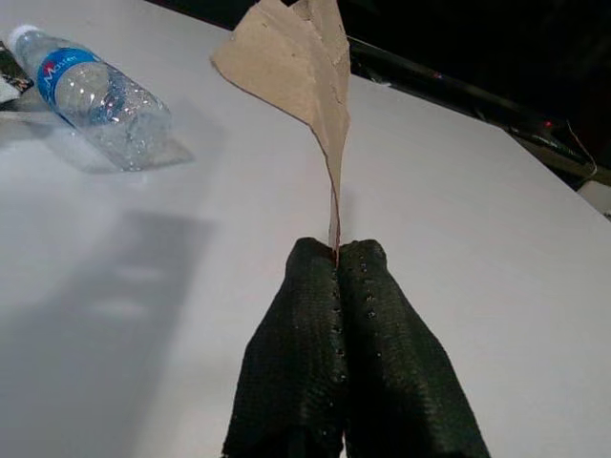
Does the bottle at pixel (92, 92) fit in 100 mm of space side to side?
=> Yes
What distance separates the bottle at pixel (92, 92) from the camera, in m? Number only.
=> 0.261
